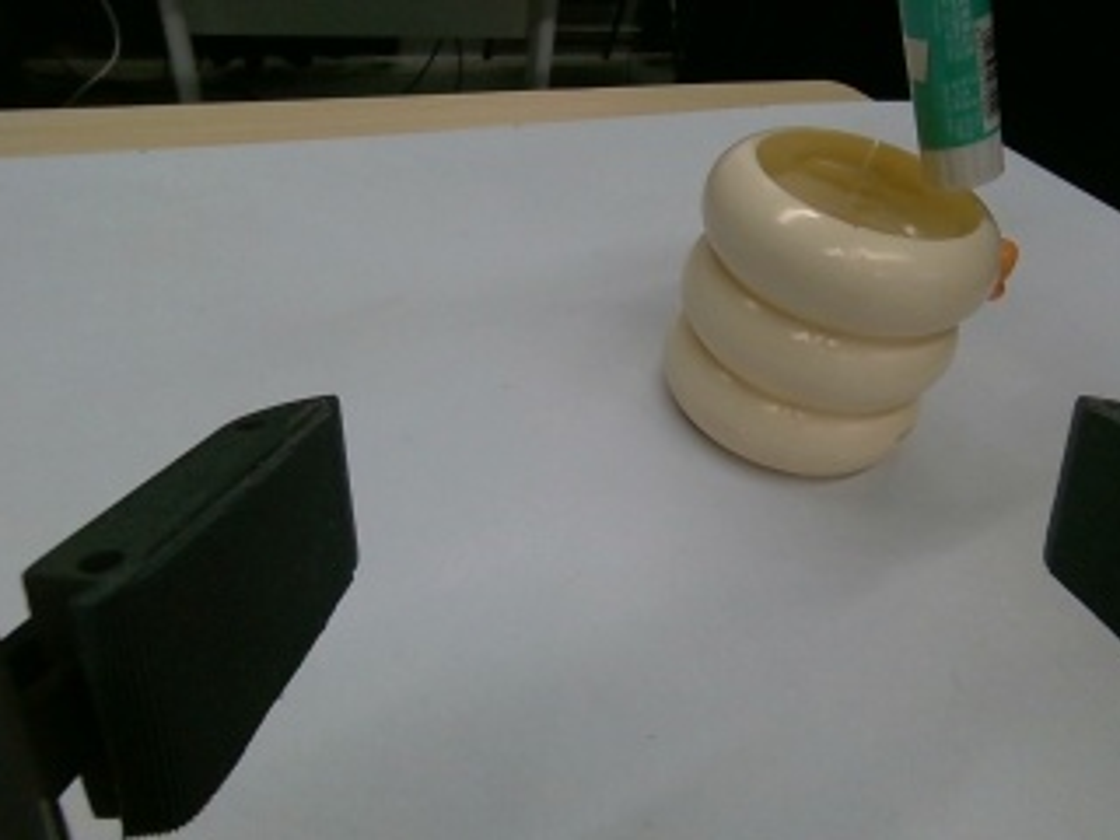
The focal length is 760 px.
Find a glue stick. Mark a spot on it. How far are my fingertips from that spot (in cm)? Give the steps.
Where the fingertips would meet: at (719, 433), depth ≈ 11.2 cm
Glue stick: at (932, 36), depth ≈ 22.2 cm
Forward = object depth − fingertip depth = 22.2 − 11.2 = 11.0 cm
Right of the fingertips ≈ 7.3 cm
Down from the fingertips ≈ -11.5 cm
Total distance = √(forward² + right² + down²) = √(11.0² + 7.3² + (-11.5)²) = 17.5 cm
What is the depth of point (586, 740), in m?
0.201
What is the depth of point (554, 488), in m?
0.262
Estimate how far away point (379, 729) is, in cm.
19.3
